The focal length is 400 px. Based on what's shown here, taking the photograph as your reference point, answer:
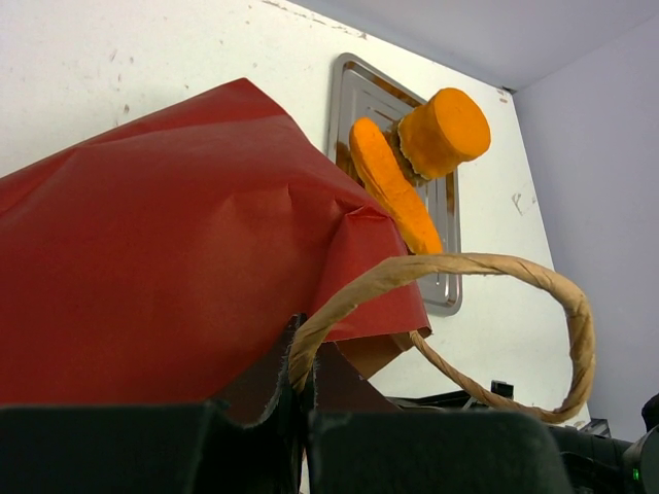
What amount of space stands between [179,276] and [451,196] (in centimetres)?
55.5

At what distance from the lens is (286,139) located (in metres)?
0.245

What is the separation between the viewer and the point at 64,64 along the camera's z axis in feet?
1.146

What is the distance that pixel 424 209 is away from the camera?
21.60 inches

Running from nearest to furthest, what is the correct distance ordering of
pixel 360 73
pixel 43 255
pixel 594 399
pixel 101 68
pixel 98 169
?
1. pixel 43 255
2. pixel 98 169
3. pixel 101 68
4. pixel 360 73
5. pixel 594 399

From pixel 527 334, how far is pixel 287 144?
0.632m

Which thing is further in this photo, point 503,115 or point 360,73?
point 503,115

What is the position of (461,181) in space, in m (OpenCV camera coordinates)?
(0.215, -0.118, 0.687)

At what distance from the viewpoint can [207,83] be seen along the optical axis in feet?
1.417

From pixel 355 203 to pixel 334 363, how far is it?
0.089 meters

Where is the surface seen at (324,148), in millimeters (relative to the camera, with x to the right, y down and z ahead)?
(-14, -130, 513)

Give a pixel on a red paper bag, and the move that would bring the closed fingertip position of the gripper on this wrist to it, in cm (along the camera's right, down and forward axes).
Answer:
[154,236], offset (-6.9, -3.0, 2.1)

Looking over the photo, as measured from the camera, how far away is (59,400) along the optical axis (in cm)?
13.7

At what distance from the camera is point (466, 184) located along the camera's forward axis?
69.6cm

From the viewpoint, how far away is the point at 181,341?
0.151 meters

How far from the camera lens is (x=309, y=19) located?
0.550 meters

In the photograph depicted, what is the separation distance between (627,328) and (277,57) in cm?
78.3

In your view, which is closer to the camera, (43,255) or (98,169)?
(43,255)
